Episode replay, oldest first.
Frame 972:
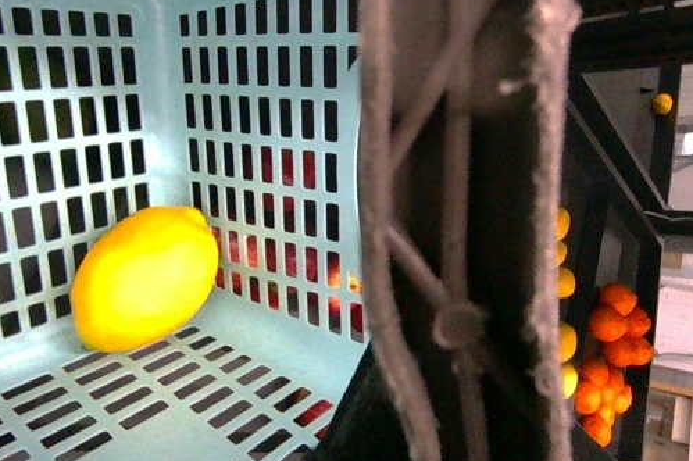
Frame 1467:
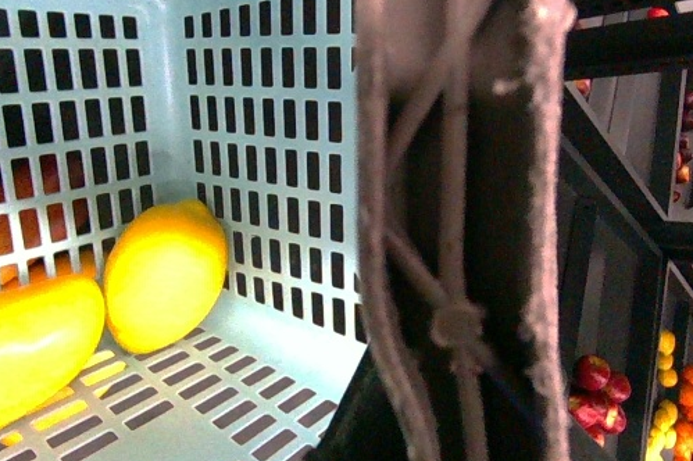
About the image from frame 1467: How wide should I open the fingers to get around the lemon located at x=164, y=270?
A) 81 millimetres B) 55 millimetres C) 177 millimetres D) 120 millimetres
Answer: A
